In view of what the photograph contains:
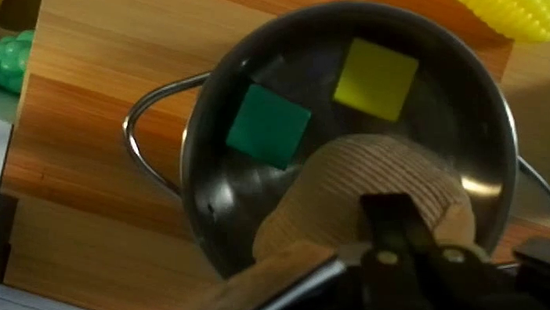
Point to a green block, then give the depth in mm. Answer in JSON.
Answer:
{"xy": [269, 126], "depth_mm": 230}

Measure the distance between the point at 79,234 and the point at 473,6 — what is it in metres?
0.231

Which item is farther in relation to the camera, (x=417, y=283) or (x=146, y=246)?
(x=146, y=246)

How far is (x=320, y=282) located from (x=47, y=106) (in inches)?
9.15

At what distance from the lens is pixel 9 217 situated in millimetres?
306

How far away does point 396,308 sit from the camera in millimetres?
98

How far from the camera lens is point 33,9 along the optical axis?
393 mm

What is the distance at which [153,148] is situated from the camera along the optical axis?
1.011 ft

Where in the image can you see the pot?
(475,82)

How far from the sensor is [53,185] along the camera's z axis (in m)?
0.311

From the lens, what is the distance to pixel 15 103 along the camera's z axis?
0.362 m

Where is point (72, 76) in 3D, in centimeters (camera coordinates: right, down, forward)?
(-10.4, -4.0, 30.3)

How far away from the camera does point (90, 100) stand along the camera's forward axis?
0.999 ft

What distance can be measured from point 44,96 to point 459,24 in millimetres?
215

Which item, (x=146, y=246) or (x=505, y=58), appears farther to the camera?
(x=146, y=246)

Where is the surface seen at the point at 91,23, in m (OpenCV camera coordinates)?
(-0.092, -0.066, 0.297)

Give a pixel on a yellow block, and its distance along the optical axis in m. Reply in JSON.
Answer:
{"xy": [375, 80], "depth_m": 0.232}

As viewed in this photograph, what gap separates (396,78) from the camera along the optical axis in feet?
0.759

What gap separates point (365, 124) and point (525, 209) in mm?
116

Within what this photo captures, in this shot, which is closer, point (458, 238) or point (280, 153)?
point (458, 238)
